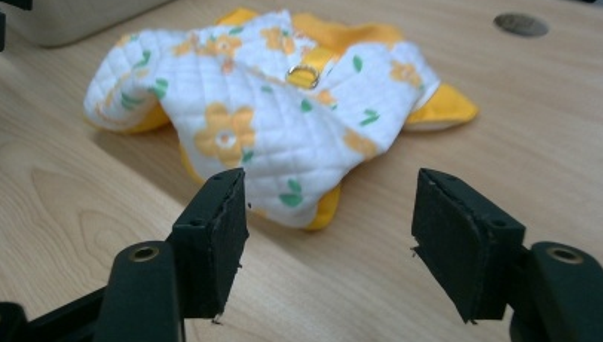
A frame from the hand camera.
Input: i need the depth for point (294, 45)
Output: 10.1 in
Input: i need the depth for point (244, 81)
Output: 6.6 in
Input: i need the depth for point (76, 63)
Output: 11.3 in
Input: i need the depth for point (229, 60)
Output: 7.1 in
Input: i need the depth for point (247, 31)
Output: 10.5 in
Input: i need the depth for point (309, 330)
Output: 5.7 in
